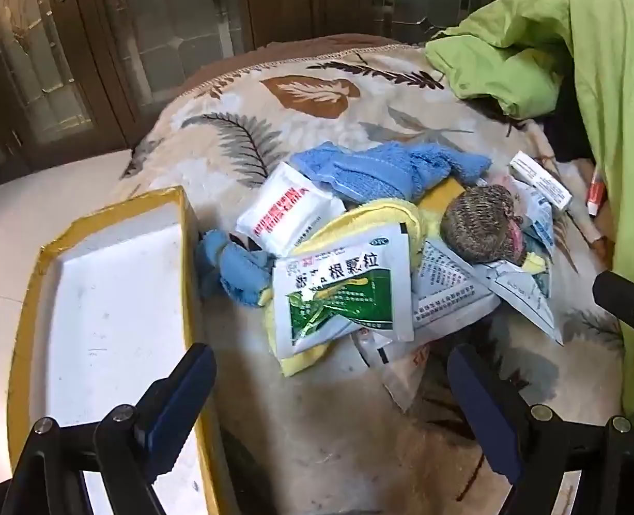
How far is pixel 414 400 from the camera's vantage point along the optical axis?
20.5cm

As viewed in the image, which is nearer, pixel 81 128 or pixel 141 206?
pixel 141 206

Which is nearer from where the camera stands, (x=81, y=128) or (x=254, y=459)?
(x=254, y=459)

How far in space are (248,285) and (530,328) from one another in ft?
0.791

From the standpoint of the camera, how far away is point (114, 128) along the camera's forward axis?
3.450 feet

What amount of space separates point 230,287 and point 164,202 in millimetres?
100

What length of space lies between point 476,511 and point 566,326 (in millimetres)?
180

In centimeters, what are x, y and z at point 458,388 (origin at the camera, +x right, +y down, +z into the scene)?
(4.7, 4.3, 9.2)

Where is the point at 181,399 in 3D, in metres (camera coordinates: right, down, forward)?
(-0.040, 0.042, 0.081)

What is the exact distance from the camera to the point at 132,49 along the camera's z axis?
0.815m

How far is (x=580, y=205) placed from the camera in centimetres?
25.9

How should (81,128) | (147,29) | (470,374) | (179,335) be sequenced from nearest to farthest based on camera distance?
1. (470,374)
2. (179,335)
3. (147,29)
4. (81,128)

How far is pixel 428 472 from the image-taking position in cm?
17.2

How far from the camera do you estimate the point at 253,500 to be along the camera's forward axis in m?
0.160

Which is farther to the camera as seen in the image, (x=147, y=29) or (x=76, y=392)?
(x=147, y=29)

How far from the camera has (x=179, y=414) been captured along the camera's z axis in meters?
0.078

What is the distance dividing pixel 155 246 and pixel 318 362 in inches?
6.98

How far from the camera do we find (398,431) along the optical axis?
19.2 cm

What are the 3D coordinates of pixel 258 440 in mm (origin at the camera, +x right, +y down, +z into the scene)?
(-41, 123, 187)

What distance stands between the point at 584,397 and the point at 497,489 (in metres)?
0.119

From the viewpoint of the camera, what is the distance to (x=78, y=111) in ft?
3.145

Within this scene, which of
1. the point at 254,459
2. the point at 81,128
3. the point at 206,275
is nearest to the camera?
the point at 254,459

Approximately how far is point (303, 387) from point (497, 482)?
0.164 meters
